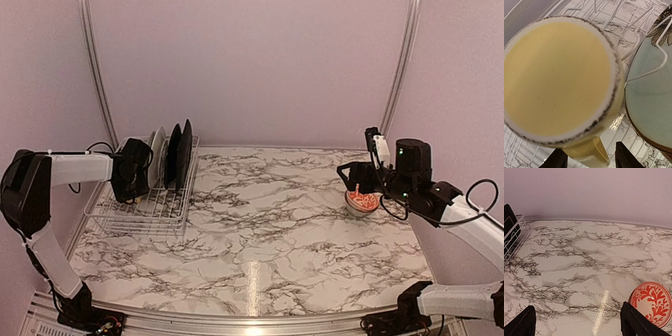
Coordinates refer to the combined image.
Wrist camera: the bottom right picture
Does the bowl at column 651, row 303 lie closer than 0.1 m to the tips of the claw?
No
